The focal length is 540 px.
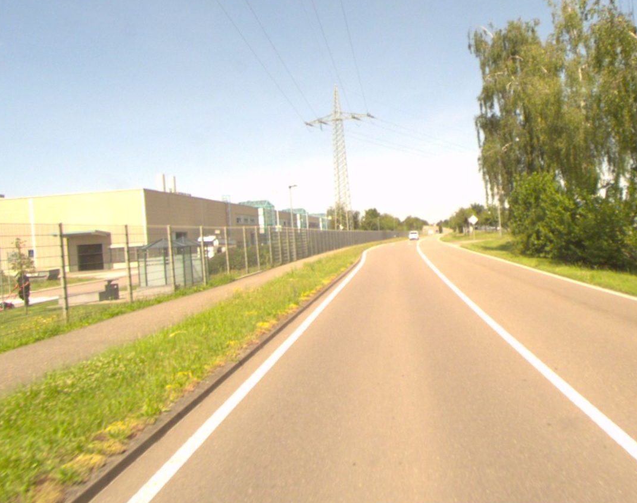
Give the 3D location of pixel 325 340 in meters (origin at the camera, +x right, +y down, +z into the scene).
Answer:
(0.21, 1.40, 8.69)

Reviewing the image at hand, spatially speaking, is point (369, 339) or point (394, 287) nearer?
point (369, 339)

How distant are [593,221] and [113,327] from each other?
1608 centimetres

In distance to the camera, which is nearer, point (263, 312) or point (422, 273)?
point (263, 312)

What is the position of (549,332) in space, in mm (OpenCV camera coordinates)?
(3720, 1287, 8218)

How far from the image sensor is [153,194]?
76.8 meters

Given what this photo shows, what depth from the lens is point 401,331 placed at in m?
9.04

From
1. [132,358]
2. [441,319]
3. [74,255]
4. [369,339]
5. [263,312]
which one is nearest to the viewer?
[132,358]

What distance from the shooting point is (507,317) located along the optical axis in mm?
9764

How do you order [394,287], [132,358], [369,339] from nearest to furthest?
[132,358]
[369,339]
[394,287]

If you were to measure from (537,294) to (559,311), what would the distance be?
2.66m

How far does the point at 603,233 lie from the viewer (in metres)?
17.6

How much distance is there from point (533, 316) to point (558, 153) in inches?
609

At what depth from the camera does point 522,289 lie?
1377 centimetres

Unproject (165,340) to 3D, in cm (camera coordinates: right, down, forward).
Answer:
(-220, 132, 856)

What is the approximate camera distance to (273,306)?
11.5 m

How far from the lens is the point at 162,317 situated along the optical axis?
1235cm

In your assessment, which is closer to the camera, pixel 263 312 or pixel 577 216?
pixel 263 312

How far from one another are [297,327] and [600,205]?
13.8 meters

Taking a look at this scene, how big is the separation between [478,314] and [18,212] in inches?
3130

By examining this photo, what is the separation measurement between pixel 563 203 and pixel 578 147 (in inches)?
90.6

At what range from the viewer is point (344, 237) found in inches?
2538

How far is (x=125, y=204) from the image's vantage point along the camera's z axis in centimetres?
7509
